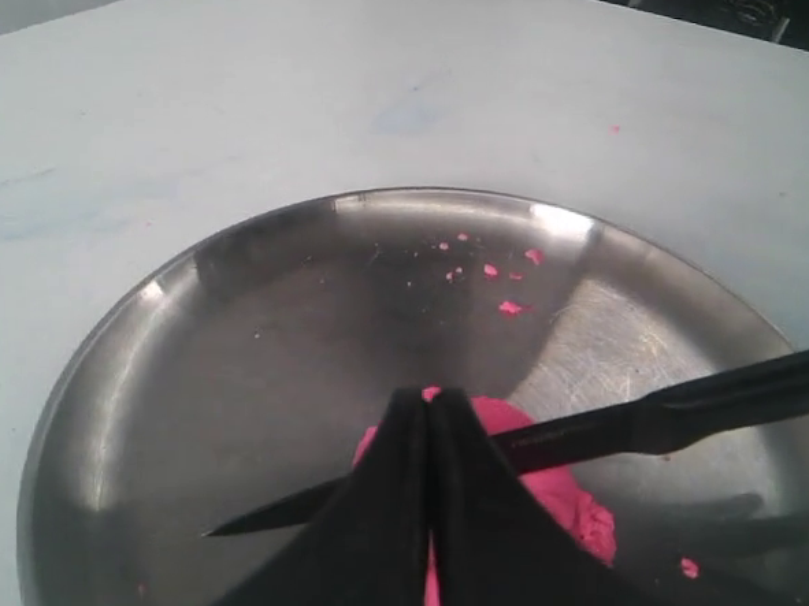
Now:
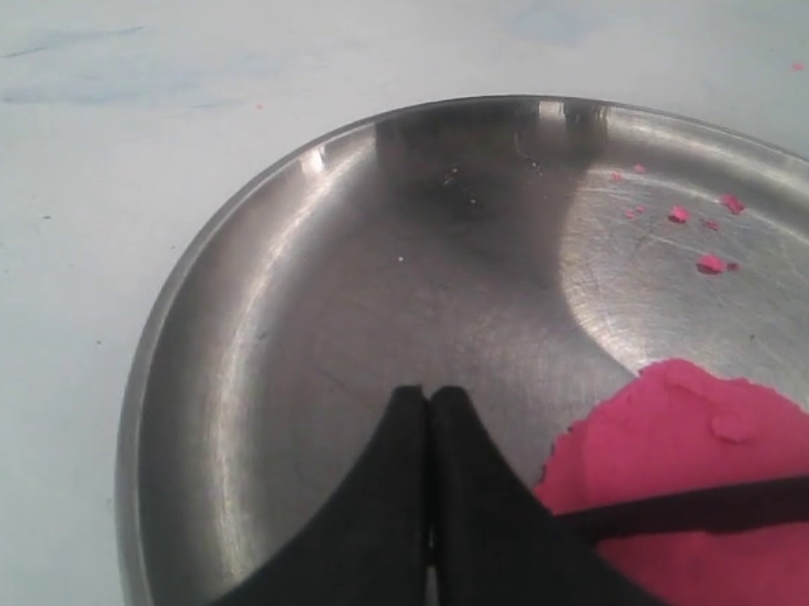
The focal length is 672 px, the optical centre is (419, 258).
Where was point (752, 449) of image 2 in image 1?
hidden
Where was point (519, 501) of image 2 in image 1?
on the gripper
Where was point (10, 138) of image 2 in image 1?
out of view
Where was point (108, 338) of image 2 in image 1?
[18, 431]
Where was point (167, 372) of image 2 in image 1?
[56, 451]
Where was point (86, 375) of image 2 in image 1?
[1, 461]
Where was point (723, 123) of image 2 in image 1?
[543, 187]
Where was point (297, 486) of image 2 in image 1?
[157, 523]
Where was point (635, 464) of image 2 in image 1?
hidden
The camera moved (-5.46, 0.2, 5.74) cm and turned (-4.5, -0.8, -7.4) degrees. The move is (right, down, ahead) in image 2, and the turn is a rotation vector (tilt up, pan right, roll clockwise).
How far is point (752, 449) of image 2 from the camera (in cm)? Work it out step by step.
Match in image 1: hidden, so can't triangulate
Estimated depth ≈ 13.6 cm
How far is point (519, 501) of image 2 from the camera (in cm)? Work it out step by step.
Match in image 1: it moves with the camera, so can't triangulate
Estimated depth ≈ 8.0 cm
